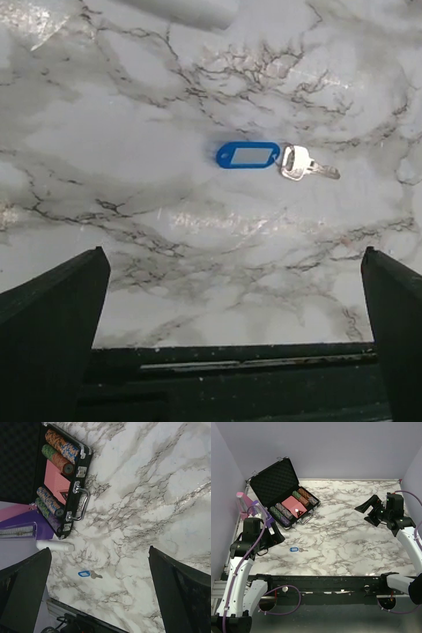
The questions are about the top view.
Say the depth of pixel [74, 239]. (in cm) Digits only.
29.7
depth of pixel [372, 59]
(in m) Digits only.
0.329
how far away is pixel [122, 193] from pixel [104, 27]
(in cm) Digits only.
10.1
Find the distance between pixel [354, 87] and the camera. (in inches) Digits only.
13.0
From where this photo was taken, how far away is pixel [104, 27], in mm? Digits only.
270
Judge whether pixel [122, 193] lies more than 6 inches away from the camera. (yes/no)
yes
